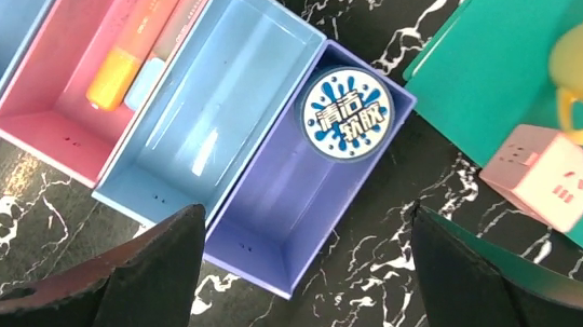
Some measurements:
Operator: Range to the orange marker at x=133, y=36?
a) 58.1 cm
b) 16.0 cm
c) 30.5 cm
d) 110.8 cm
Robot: c
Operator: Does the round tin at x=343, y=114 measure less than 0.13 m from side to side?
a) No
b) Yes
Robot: b
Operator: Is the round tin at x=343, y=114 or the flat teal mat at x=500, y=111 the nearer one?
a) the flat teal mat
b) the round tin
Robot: b
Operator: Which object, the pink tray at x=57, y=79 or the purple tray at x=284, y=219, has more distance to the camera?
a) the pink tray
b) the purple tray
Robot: b
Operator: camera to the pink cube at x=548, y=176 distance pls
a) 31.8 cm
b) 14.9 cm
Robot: a
